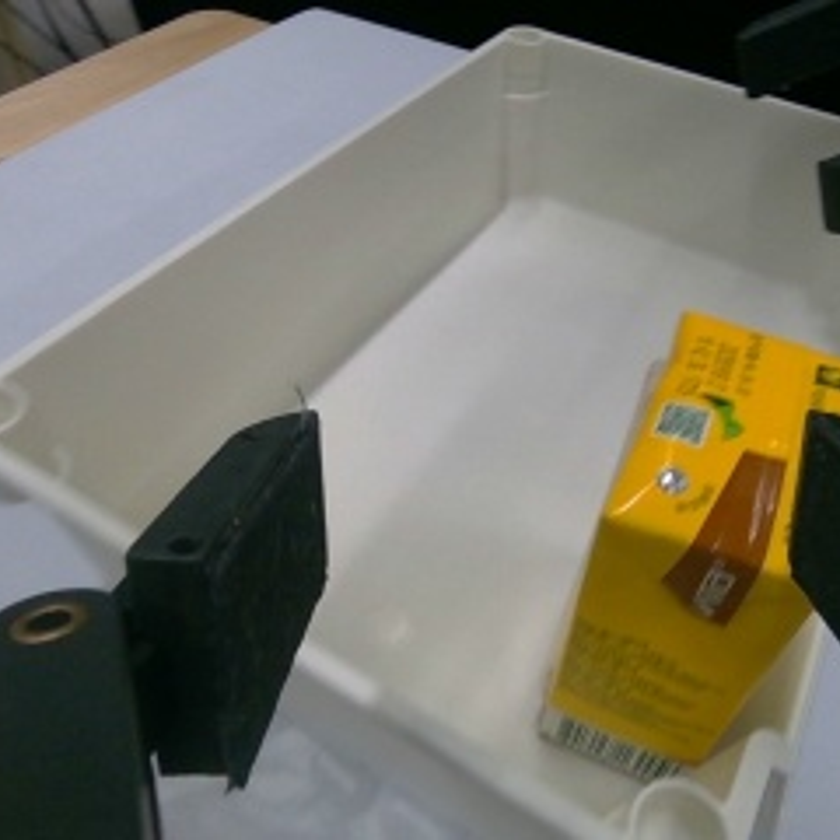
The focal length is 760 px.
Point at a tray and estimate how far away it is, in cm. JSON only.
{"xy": [264, 299], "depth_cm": 25.3}
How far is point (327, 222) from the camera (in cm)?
27.0
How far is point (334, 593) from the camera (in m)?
0.235
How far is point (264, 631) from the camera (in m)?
0.079
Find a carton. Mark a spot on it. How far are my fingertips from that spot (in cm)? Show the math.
Where the fingertips would meet: pixel (545, 470), depth ≈ 11.4 cm
Carton: pixel (691, 561), depth ≈ 14.5 cm
Ahead = object depth − fingertip depth = 14.5 − 11.4 = 3.1 cm
Right of the fingertips ≈ 3.1 cm
Down from the fingertips ≈ 2.0 cm
Distance = √(ahead² + right² + down²) = √(3.1² + 3.1² + 2.0²) = 4.8 cm
